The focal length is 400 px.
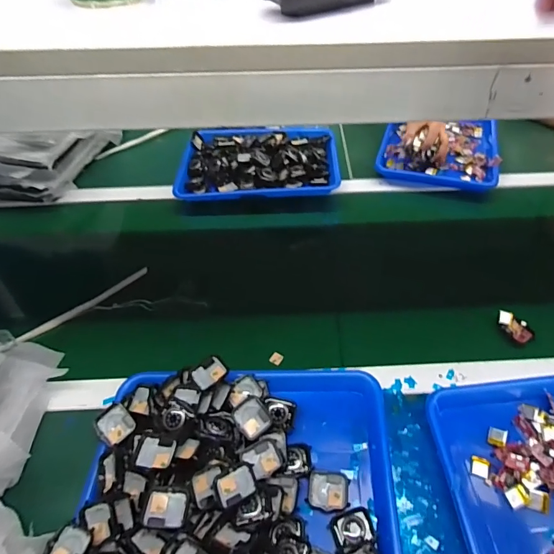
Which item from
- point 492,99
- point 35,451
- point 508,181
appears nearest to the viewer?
point 492,99

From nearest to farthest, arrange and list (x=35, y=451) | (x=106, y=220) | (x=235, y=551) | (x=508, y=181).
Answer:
1. (x=235, y=551)
2. (x=35, y=451)
3. (x=508, y=181)
4. (x=106, y=220)

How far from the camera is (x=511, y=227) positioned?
654mm

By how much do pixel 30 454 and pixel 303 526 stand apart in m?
0.333

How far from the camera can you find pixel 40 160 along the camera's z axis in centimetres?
77.1

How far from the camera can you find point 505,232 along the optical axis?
0.660 meters

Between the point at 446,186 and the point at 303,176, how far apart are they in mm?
293

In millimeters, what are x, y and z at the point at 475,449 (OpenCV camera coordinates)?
(236, 202, 465)

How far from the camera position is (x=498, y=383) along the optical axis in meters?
0.505

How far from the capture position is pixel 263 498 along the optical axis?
0.432 meters

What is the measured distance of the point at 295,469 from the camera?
0.468 m

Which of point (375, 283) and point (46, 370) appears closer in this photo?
point (46, 370)

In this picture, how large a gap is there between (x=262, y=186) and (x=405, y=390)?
0.463 m

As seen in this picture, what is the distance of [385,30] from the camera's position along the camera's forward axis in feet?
0.901

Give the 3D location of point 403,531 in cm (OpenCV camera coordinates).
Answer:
(13.5, 26.5, 42.3)

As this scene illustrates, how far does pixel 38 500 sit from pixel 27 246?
605 mm

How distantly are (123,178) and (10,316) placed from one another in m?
0.402

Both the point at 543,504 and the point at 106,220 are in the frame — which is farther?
the point at 106,220

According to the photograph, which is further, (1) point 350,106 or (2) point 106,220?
(2) point 106,220

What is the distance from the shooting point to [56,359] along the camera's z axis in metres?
0.598

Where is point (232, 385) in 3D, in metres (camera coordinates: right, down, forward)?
(-0.052, 0.133, 0.511)

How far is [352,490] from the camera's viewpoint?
461mm

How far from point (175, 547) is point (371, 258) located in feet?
1.662
